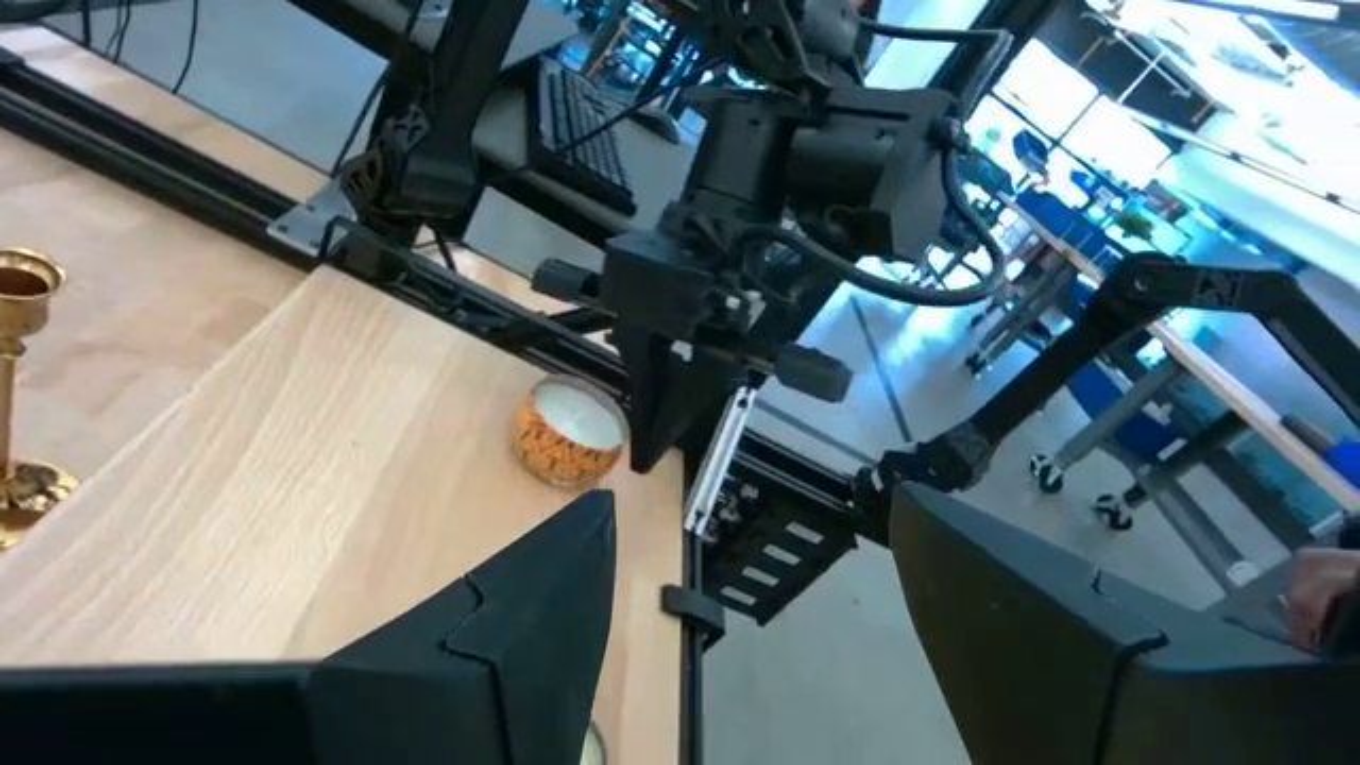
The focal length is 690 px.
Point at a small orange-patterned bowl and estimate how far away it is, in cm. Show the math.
Position in the image: (568, 436)
Opposite edges: (524, 403), (612, 462)
Size in the image = √((612 − 524)² + (462 − 403)²) = 106 px
Real size ≈ 5.6 cm
Distance from the camera = focal length × real size / size in the image = 690 × 5.6 / 106 = 36.5 cm
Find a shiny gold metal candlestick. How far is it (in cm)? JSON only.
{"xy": [35, 485], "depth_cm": 36.2}
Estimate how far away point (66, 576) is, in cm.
22.4
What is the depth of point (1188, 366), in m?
3.326
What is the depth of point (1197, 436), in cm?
350.1
